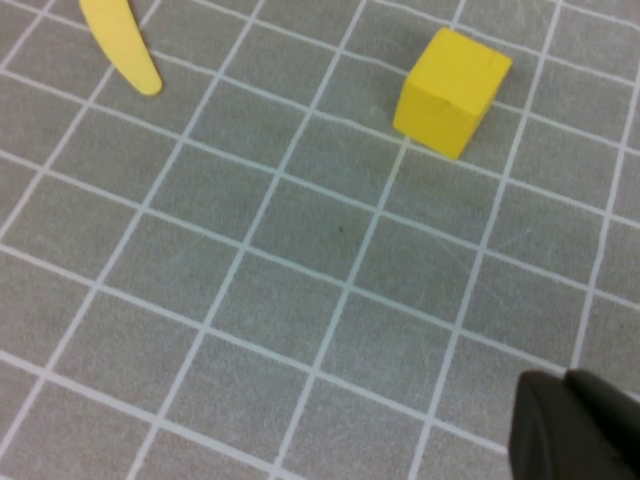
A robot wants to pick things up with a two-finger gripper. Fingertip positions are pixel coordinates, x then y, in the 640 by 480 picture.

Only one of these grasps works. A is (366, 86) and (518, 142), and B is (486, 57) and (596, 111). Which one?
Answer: A

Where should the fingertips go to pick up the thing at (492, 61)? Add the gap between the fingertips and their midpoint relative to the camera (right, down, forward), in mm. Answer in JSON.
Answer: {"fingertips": [[390, 80], [500, 135]], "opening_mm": 58, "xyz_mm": [59, -69, 286]}

